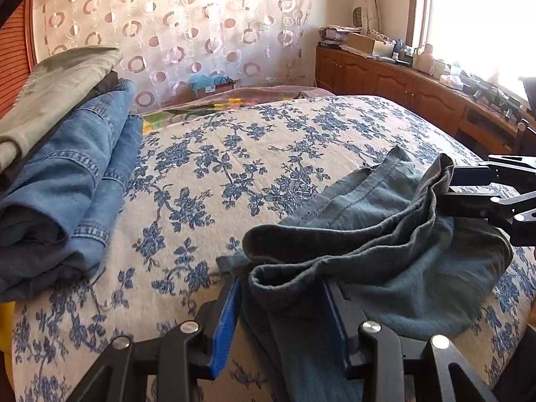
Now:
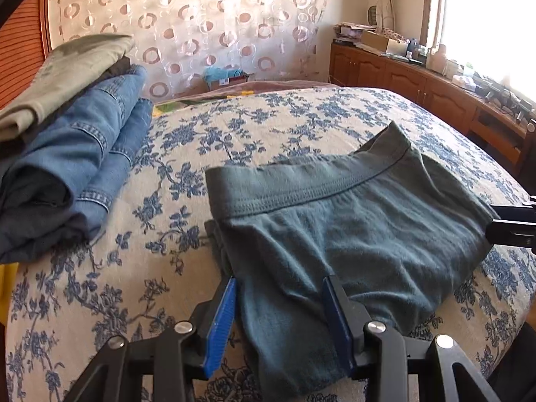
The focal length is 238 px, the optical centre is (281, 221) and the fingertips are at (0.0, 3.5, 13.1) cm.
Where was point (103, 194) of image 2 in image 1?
[100, 228]
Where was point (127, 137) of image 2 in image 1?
[118, 160]
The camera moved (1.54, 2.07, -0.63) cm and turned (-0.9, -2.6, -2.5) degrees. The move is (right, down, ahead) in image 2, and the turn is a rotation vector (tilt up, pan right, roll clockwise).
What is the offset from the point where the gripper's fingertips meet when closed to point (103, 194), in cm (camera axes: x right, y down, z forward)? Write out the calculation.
In image 1: (100, 228)
Lens distortion: too large to triangulate
Estimated depth ≈ 16.9 cm
Right of the camera ≈ -15.9 cm
Down from the camera ≈ -2.4 cm
From the fingertips = (right, down, depth) - fingertips = (-15.9, -2.4, 16.9) - (0.0, 3.5, 13.1) = (-15.9, -5.9, 3.8) cm
Between the fingers? no
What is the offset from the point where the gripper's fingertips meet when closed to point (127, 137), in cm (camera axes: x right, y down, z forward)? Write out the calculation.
In image 1: (118, 160)
Lens distortion: too large to triangulate
Estimated depth ≈ 22.3 cm
Right of the camera ≈ -18.1 cm
Down from the camera ≈ -9.7 cm
From the fingertips = (right, down, depth) - fingertips = (-18.1, -9.7, 22.3) - (0.0, 3.5, 13.1) = (-18.1, -13.2, 9.2) cm
Between the fingers? no
